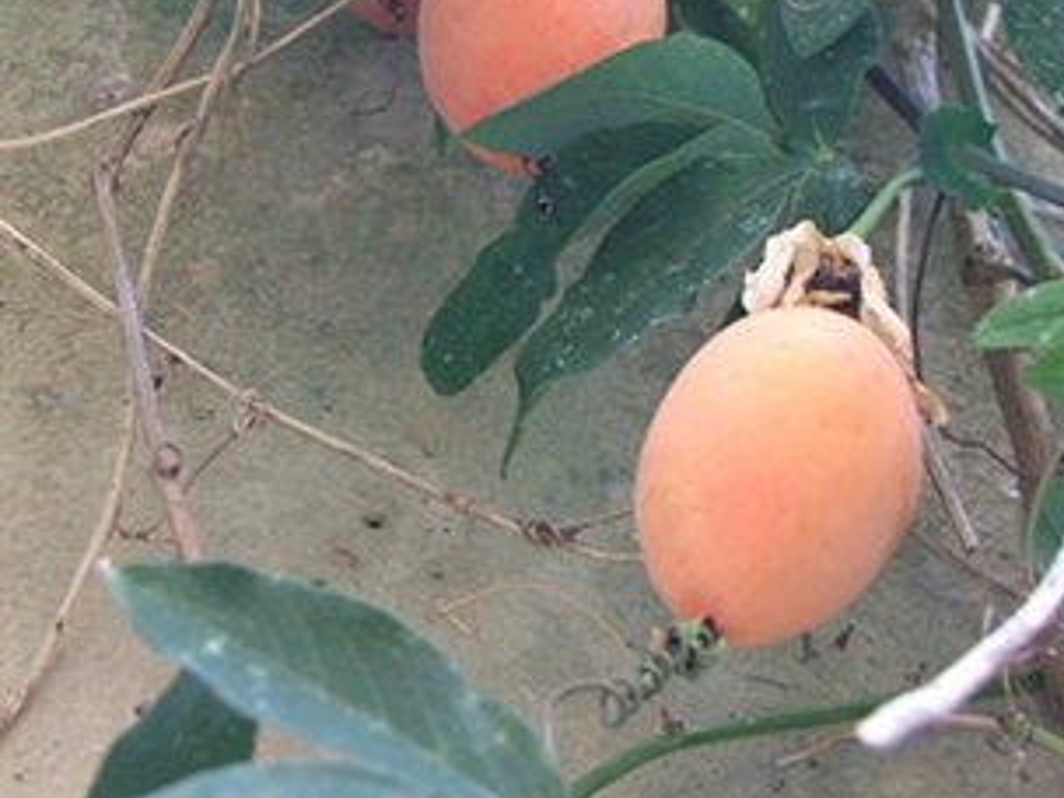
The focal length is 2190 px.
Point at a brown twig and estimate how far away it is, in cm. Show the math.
Position in the image: (145, 379)
Opposite edges: (99, 169), (187, 558)
Span in the image = √((187 - 99)² + (558 - 169)²) = 399 px
Real span ≈ 7.6 cm
Depth = focal length · real span / span in the image = 2190 · 7.6 / 399 = 41.7 cm
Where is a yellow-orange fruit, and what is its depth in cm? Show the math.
Position in the image: (778, 474)
Opposite edges: (715, 628), (845, 316)
Span in the image = √((845 - 715)² + (628 - 316)²) = 338 px
Real span ≈ 6.0 cm
Depth = focal length · real span / span in the image = 2190 · 6.0 / 338 = 38.9 cm
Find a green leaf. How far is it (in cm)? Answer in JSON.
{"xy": [351, 691], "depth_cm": 33.0}
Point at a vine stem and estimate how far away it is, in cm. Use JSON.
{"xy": [1062, 565], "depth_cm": 33.8}
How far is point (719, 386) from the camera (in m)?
0.40
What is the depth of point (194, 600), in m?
0.33
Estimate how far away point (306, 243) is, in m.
0.53
